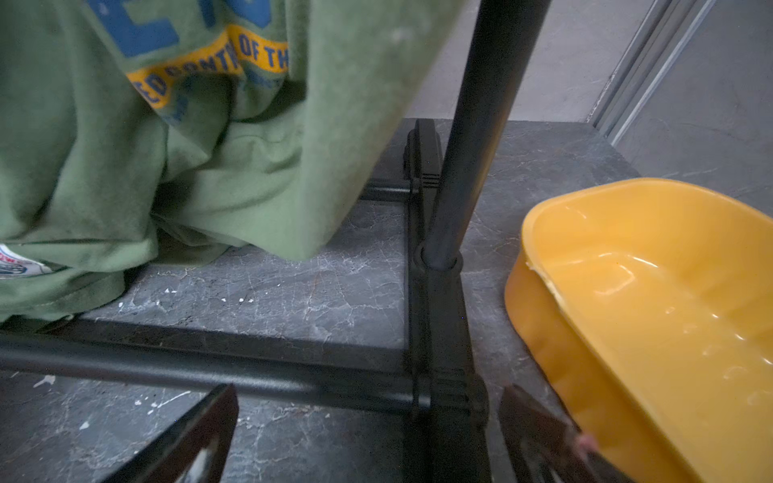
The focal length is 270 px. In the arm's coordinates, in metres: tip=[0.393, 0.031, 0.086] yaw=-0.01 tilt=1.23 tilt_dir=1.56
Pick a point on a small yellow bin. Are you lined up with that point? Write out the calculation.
Small yellow bin: pixel (640, 289)
Going straight down, the gripper lands at: (372, 442)
Offset right in the picture ≈ 0.204 m
Offset up in the picture ≈ 0.093 m
Picture right, in the arm's axes = (cos(yaw), sin(yaw)) = (cos(-0.01), sin(-0.01)) = (1.000, -0.010)
Picture up, in the arm's axes = (-sin(yaw), cos(yaw)) = (0.010, 1.000)
Move = offset right * picture right + offset up * picture up = 0.204 * (1.000, -0.010) + 0.093 * (0.010, 1.000) = (0.205, 0.091) m
Target = tip + move = (0.393, 0.031) + (0.205, 0.091) = (0.598, 0.122) m
Distance to move = sqrt(0.205^2 + 0.091^2) = 0.224 m
Lined up (within 0.02 m)? 0.224 >= 0.02, so no
